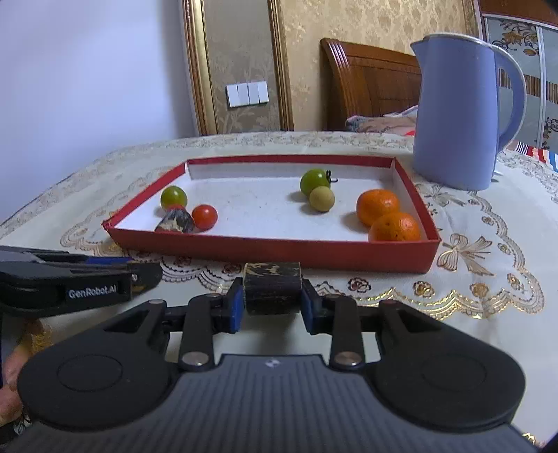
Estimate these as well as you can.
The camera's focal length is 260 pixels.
From the camera's point of view, which is nearer: the point at (x=485, y=206) or the point at (x=394, y=65)? Answer: the point at (x=485, y=206)
From the camera, how far is the point at (x=100, y=300)? Answer: 4.7 inches
Say the depth of the point at (x=262, y=93). Answer: 39.2 inches
If I'm looking through this camera, how far away is the point at (x=156, y=292)? Answer: 8.0 inches
distance the point at (x=100, y=300) and the point at (x=80, y=123) Answer: 40.1 inches
Tell me if the point at (x=136, y=113) is nearer to the camera than 20 inches. (yes/no) Answer: no
From where this photo was taken, how far away is the point at (x=80, y=123)? Answer: 30.1 inches
